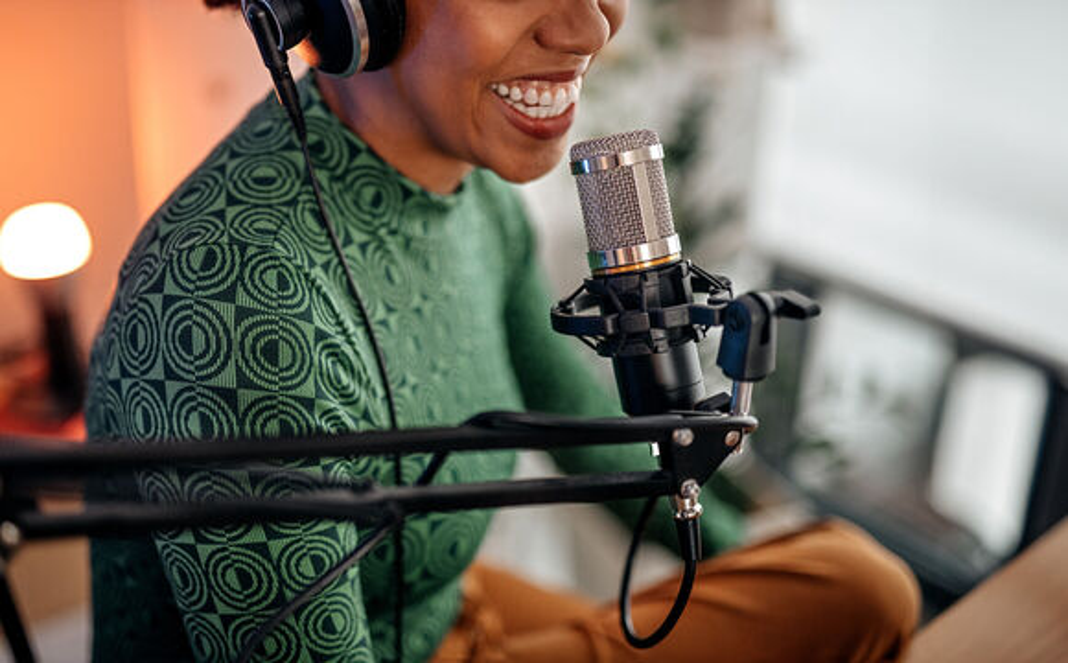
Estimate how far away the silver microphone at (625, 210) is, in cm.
55.1
